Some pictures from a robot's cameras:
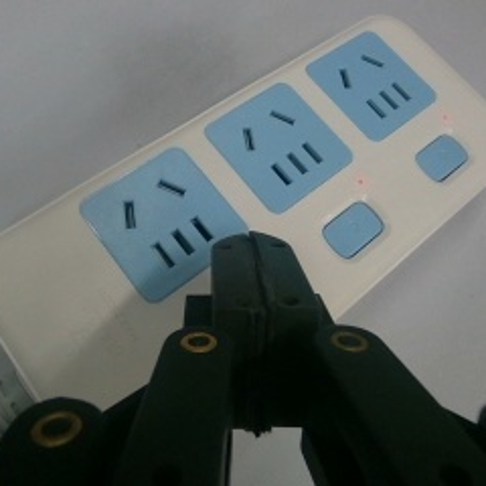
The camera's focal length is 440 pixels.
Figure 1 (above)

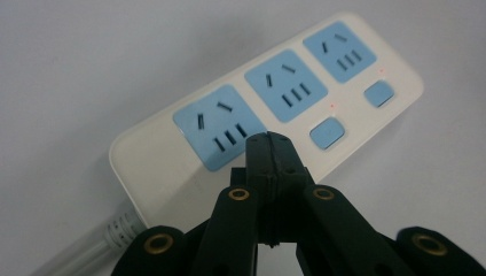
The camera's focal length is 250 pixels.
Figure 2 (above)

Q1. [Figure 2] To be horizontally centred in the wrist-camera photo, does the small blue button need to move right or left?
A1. left

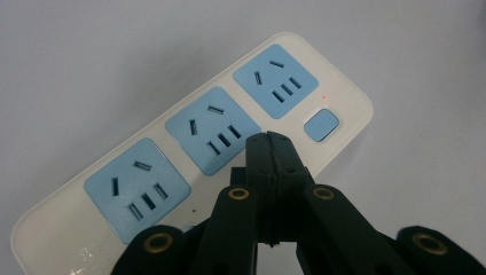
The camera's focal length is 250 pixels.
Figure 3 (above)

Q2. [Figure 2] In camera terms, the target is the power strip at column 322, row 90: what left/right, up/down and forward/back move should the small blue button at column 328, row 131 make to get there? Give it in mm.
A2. left: 0, up: 22 and forward: 8

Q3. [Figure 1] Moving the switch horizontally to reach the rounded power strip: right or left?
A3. left

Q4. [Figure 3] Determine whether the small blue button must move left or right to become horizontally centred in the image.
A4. left

